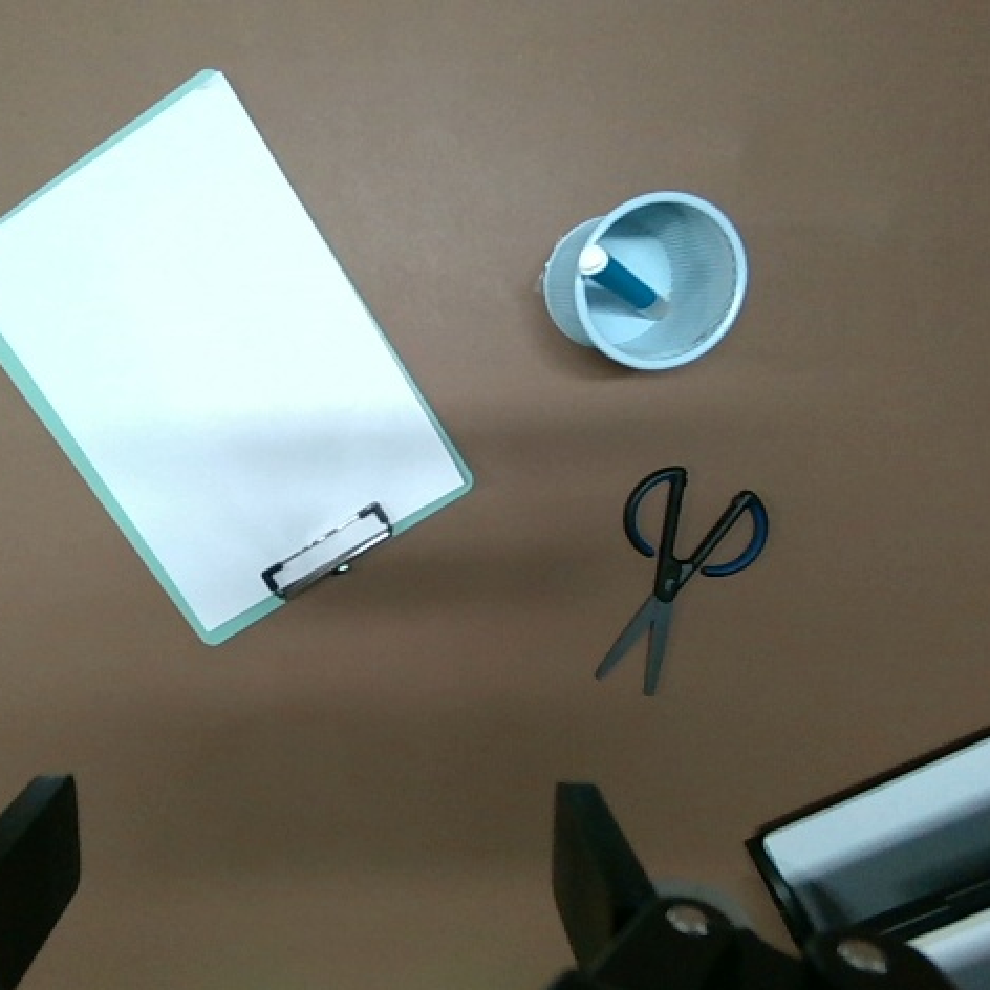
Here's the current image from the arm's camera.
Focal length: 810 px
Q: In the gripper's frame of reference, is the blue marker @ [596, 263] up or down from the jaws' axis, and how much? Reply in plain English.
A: The TCP, moving up or down in the gripper's own frame to center on the blue marker @ [596, 263], needs to go 15.2 cm up.
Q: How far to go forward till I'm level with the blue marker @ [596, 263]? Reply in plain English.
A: In the pointing direction, the distance still to close between the jaws and the blue marker @ [596, 263] is 25.7 cm.
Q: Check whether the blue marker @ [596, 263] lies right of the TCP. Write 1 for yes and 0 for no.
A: 1
